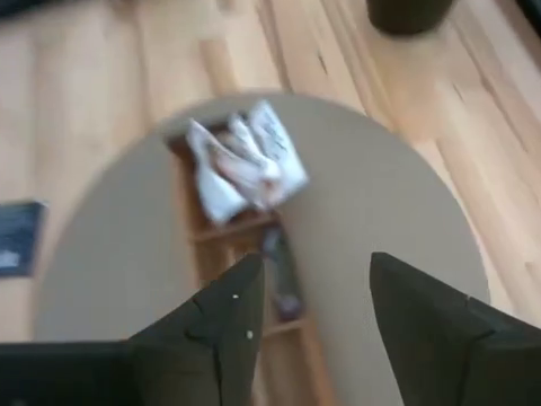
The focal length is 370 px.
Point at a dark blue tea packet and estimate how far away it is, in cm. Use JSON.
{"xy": [12, 219], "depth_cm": 35.5}
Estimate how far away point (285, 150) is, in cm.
25.5
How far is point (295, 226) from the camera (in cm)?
31.6
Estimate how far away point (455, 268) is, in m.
0.29
